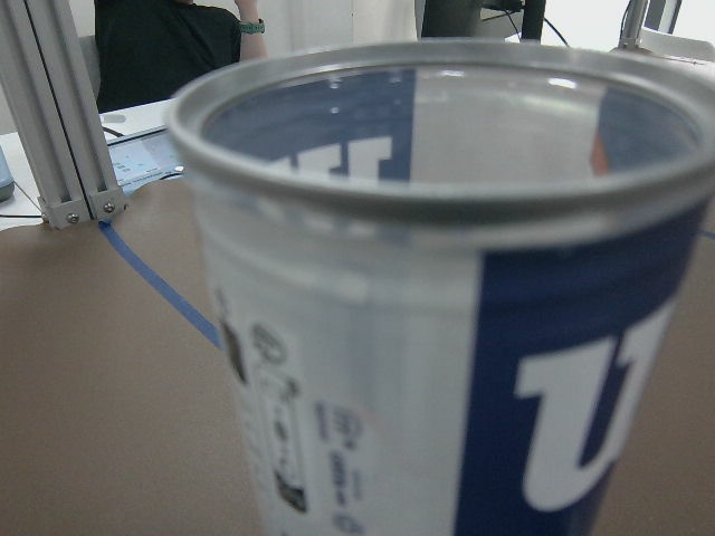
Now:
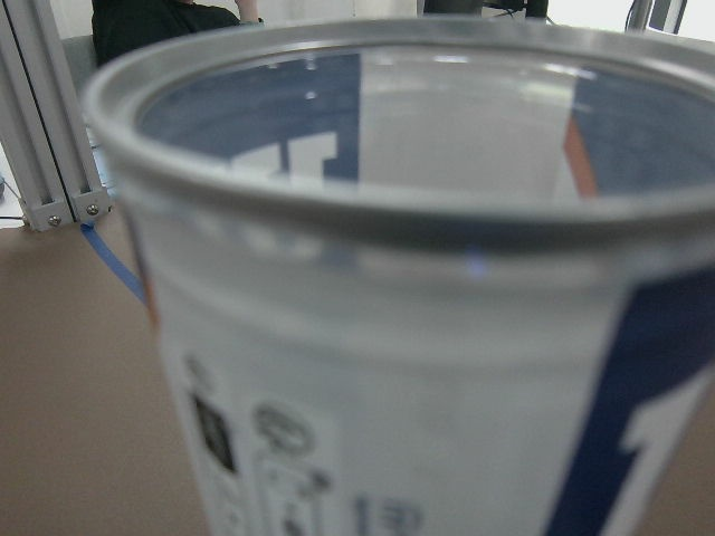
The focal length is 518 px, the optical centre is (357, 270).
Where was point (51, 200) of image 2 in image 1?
[70, 198]
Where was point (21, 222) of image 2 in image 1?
[40, 220]
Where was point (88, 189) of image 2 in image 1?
[105, 187]
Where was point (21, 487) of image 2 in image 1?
[60, 470]
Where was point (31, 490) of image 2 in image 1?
[70, 473]
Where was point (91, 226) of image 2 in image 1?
[108, 223]
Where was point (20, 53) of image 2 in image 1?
[41, 55]
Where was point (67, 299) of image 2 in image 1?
[90, 294]
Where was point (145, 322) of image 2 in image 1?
[167, 315]
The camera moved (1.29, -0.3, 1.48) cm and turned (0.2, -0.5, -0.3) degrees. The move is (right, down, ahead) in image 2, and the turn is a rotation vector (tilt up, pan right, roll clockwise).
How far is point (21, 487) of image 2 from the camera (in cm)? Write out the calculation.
In image 1: (60, 470)
Lens distortion: small
Without the rotation = (60, 470) rotated by (-0.2, 0.5, 0.3) degrees = (65, 470)
Disparity in x = 65 - 21 = 44 px
Pixels from centre = 65 - 357 = -292 px
Depth = (focal length · move right - pixels from centre · move ahead) / disparity = (518 · 1.29 - (-292) · 1.48) / 44 = (668.22 - (-432.16)) / 44 = 1100.38 / 44 = 25.0 cm
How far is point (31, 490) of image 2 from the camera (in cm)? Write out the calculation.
In image 1: (70, 473)
Lens distortion: small
Without the rotation = (70, 473) rotated by (-0.2, 0.5, 0.3) degrees = (74, 473)
Disparity in x = 74 - 31 = 43 px
Pixels from centre = 74 - 357 = -283 px
Depth = (focal length · move right - pixels from centre · move ahead) / disparity = (518 · 1.29 - (-283) · 1.48) / 43 = (668.22 - (-418.84)) / 43 = 1087.06 / 43 = 25.3 cm
